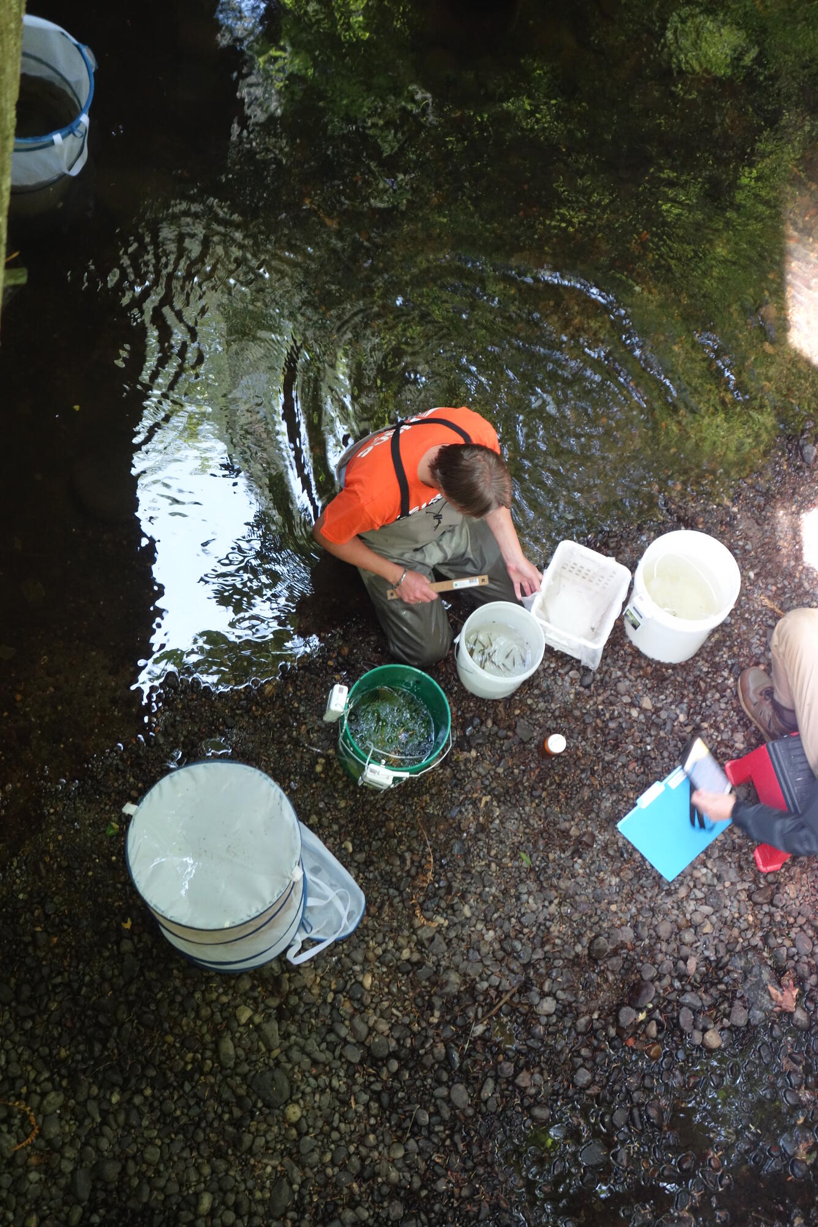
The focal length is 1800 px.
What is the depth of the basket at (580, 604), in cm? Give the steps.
Endpoints: (598, 552), (558, 650)
Physical size ≈ 32.8 cm
Size in the image = sqrt((598 - 558)^2 + (650 - 552)^2) = 106 px
Depth = focal length * physical size / size in the image = 1800 * 32.8 / 106 = 557.0 cm
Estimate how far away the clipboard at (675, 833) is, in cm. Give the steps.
Endpoints: (619, 831), (683, 770)
Physical size ≈ 26.6 cm
Size in the image = sqrt((683 - 619)^2 + (831 - 770)^2) = 88 px
Depth = focal length * physical size / size in the image = 1800 * 26.6 / 88 = 544.1 cm
